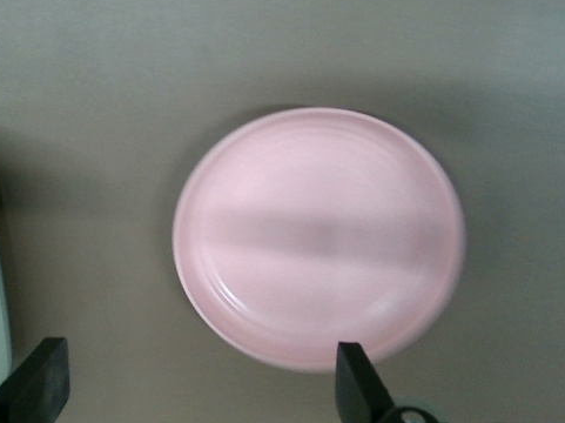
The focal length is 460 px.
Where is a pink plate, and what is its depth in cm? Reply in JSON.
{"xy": [318, 236], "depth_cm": 33.4}
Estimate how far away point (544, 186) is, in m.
0.310
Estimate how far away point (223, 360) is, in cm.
37.3
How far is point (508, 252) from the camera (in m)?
0.325
